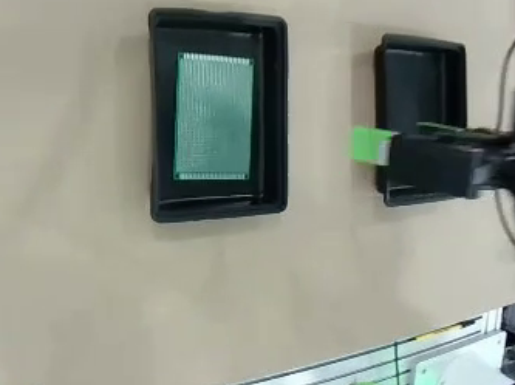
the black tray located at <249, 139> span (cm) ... 19
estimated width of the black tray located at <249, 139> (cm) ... 13
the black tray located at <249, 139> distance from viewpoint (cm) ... 54
